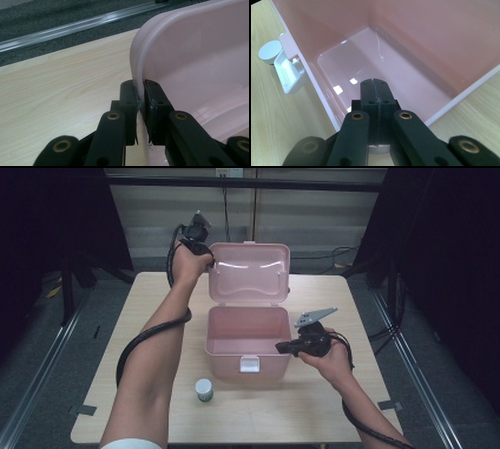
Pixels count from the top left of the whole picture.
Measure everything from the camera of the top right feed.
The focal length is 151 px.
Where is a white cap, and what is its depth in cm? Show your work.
Position in the image: (270, 52)
Edge pixels: (263, 60), (277, 40)
Apparent span = sqrt((277 - 263)^2 + (60 - 40)^2) = 24 px
Real span ≈ 4.0 cm
Distance = focal length * real span / apparent span = 151 * 4.0 / 24 = 25.2 cm
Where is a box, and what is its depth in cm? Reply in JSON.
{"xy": [427, 31], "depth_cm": 21.1}
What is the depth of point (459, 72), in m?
0.200
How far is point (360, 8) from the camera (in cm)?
25.9
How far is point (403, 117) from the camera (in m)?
0.071
